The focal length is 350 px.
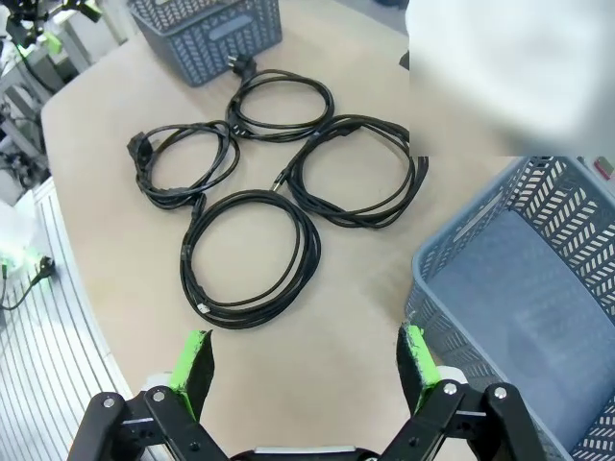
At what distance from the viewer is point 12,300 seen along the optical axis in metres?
0.58

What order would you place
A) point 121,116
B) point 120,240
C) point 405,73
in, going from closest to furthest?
point 120,240 < point 405,73 < point 121,116

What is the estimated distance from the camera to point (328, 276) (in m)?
0.39

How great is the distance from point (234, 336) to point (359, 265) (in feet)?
0.53

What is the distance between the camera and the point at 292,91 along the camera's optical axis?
0.52 m

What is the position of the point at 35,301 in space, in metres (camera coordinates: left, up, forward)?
(0.585, -0.135, 0.576)

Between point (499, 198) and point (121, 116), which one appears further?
point (121, 116)

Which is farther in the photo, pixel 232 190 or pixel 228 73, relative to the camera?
pixel 228 73

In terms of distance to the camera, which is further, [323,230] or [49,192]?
[49,192]

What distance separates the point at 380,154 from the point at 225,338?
303 millimetres

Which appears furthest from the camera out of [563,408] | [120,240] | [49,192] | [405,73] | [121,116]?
[49,192]

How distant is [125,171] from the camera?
49.4 centimetres

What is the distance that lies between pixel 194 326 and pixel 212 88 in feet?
1.31

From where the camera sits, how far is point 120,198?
47.1 centimetres

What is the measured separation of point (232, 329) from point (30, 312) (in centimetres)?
55.1

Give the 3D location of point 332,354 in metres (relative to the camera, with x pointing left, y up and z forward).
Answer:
(-0.026, -0.122, 0.348)

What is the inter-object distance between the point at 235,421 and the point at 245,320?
11.2 centimetres

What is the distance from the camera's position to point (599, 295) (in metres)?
0.31

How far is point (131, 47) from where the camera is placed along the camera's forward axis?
66.9 cm

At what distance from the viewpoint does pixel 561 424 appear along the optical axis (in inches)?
10.65

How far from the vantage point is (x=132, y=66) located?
2.061ft

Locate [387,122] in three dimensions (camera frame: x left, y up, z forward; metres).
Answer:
(-0.108, 0.155, 0.441)

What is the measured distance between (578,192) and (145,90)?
2.311ft
